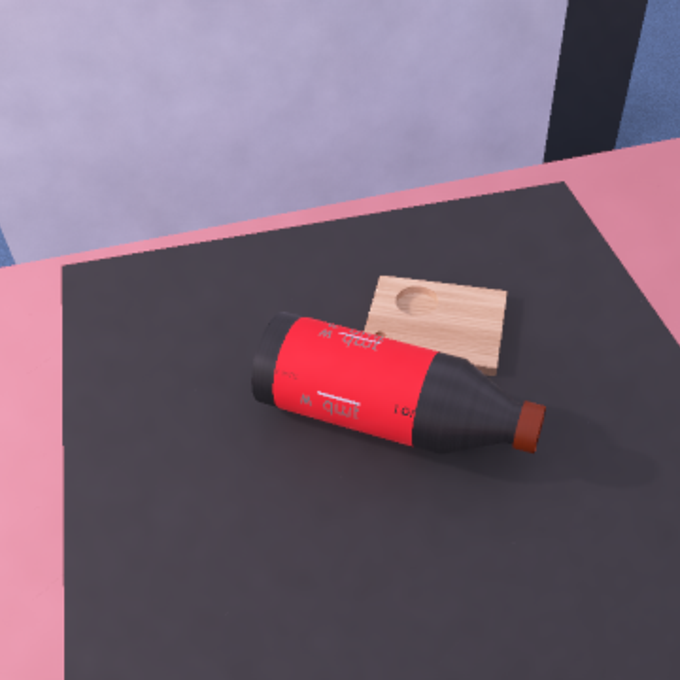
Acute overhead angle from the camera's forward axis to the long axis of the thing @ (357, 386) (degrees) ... 65°
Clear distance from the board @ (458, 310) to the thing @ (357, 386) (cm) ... 2 cm
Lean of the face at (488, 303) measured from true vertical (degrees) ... 90°
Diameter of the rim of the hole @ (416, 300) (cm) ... 3 cm
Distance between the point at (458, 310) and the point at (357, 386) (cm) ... 14 cm
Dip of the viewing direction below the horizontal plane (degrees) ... 46°
